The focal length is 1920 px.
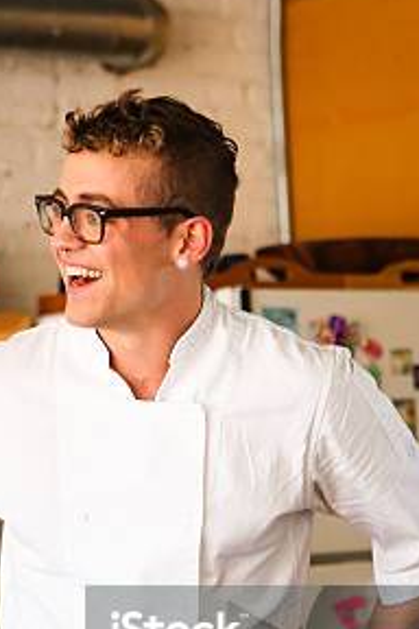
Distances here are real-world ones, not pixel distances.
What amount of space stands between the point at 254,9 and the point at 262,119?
287mm

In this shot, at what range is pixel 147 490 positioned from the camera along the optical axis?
2461 mm

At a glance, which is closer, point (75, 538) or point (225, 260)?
point (75, 538)

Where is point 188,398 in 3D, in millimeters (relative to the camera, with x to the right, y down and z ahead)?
(-27, 110, 2517)

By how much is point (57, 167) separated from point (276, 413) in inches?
91.6

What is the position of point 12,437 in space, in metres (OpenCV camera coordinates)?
(-0.26, 0.16, 2.54)

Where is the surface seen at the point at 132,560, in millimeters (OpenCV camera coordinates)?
(-99, 315, 2454)

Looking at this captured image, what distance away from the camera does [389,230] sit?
4854 mm

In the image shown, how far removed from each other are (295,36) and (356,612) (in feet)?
5.50

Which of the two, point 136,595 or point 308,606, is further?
point 308,606

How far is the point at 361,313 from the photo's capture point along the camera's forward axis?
4.24 metres

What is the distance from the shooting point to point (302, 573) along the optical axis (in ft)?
8.40

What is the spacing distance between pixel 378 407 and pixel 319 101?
2.56 metres

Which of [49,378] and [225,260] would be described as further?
[225,260]

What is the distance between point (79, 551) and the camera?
2.47 metres

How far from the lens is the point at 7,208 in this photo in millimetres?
4670

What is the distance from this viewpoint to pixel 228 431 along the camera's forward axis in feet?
8.21

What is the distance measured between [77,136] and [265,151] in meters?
2.66

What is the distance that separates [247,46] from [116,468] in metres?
2.76

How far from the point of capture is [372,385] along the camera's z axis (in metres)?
2.57

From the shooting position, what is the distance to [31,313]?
471 centimetres
